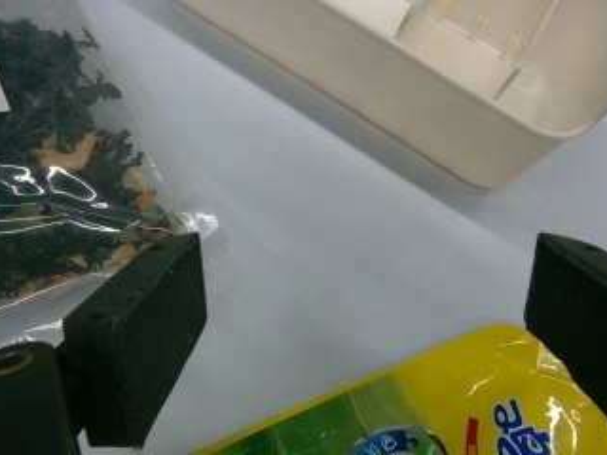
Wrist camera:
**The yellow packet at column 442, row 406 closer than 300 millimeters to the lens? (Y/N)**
Y

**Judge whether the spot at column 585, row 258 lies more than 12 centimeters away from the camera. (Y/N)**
N

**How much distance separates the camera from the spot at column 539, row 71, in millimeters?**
Approximately 251 millimeters

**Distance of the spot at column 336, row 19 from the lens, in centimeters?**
Approximately 16.5 centimeters

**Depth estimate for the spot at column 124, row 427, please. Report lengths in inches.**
Approximately 2.6 inches

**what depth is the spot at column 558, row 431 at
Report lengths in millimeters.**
Approximately 136 millimeters

